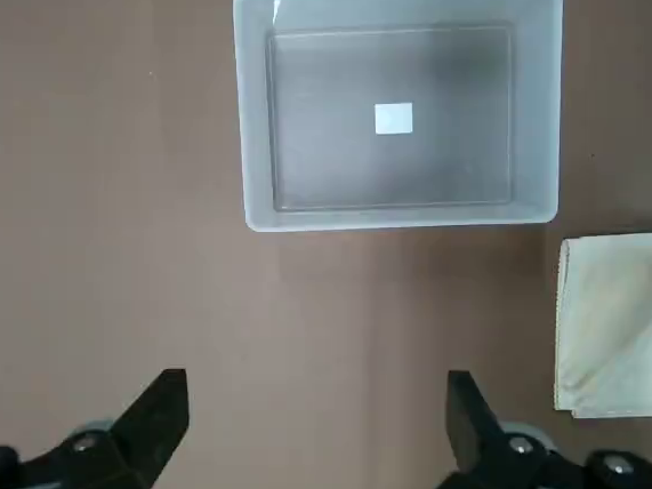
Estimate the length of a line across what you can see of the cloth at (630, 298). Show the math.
Real size ~ 23.9 cm
Edge pixels: (630, 234), (630, 415)
Apparent size = 415 - 234 = 181 px
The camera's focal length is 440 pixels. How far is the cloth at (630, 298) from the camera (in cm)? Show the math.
Distance = focal length * real size / apparent size = 440 * 23.9 / 181 = 58.1 cm
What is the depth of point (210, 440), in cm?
60.5
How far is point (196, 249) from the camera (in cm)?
57.4
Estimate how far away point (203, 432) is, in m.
0.604
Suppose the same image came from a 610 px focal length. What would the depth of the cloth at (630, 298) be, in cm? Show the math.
Distance = focal length * real size / apparent size = 610 * 23.9 / 181 = 80.5 cm
